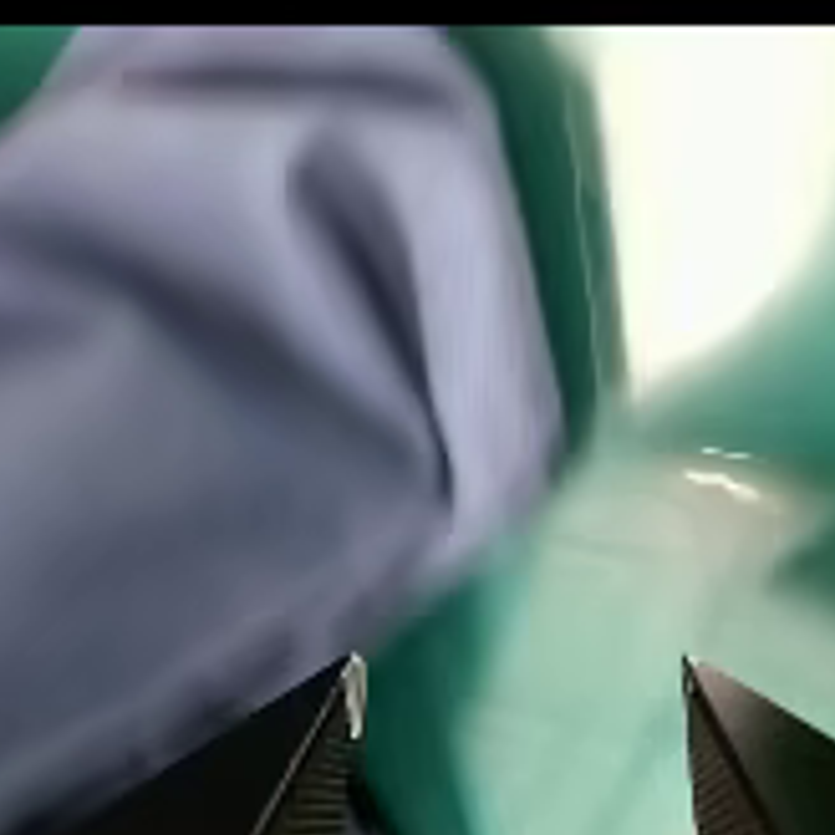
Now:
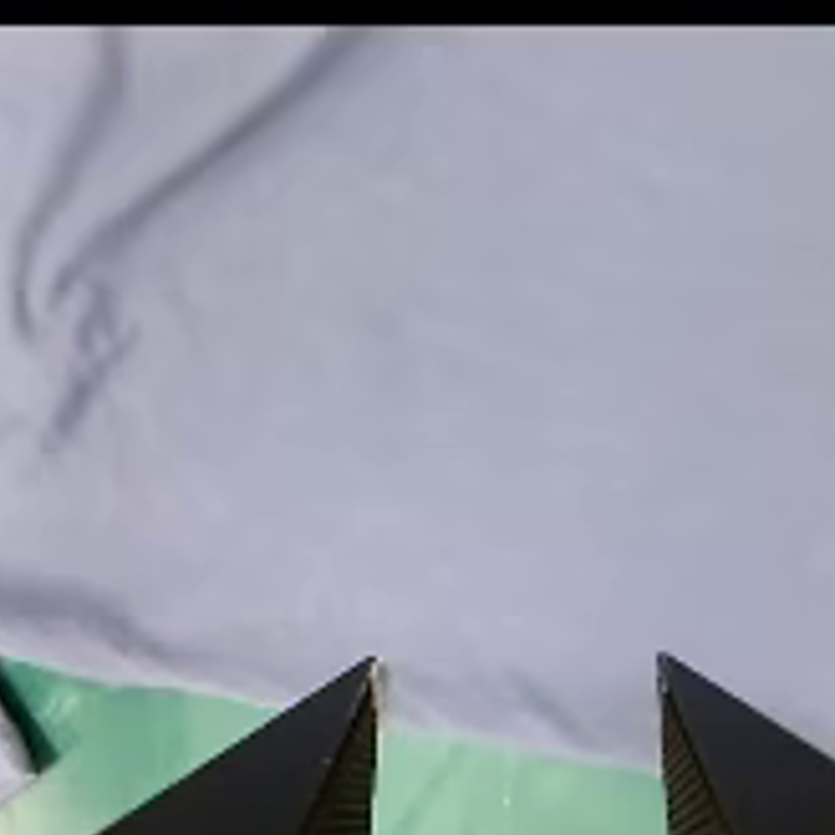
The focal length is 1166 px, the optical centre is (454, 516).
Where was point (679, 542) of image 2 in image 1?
out of view
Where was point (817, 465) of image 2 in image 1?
out of view
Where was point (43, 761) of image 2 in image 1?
out of view
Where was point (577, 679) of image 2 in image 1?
out of view
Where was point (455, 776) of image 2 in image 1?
out of view
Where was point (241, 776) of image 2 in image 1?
on the gripper
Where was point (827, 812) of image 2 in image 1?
on the gripper
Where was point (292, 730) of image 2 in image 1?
on the gripper
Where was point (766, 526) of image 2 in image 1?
out of view
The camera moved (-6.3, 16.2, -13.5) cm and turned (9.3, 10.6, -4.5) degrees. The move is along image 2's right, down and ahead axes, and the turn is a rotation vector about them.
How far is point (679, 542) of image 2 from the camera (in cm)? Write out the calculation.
Same point in image 1: out of view, so can't triangulate
Estimated depth: about 35.6 cm
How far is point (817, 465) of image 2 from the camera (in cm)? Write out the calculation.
Same point in image 1: out of view, so can't triangulate
Estimated depth: about 33.3 cm
